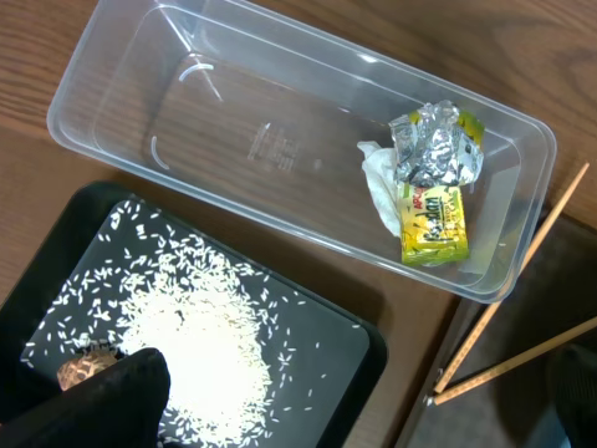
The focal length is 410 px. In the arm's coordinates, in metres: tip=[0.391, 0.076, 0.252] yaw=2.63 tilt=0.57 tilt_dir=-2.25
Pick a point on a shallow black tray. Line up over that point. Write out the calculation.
Shallow black tray: at (4, 387)
Going straight down, the gripper lands at: (325, 295)
Offset right in the picture: about -0.249 m
Offset up in the picture: about -0.073 m
Picture right, in the arm's axes = (cos(yaw), sin(yaw)) = (cos(2.63), sin(2.63)) = (-0.872, 0.490)
Picture up, in the arm's axes = (-sin(yaw), cos(yaw)) = (-0.490, -0.872)
Move = offset right * picture right + offset up * picture up = -0.249 * (-0.872, 0.490) + (-0.073) * (-0.490, -0.872) = (0.253, -0.058) m
New position = tip + move = (0.391, 0.076) + (0.253, -0.058) = (0.644, 0.018) m
Distance to move = sqrt(0.253^2 + (-0.058)^2) = 0.260 m
Lined up to begin with (within 0.02 m)? 0.260 >= 0.02, so no
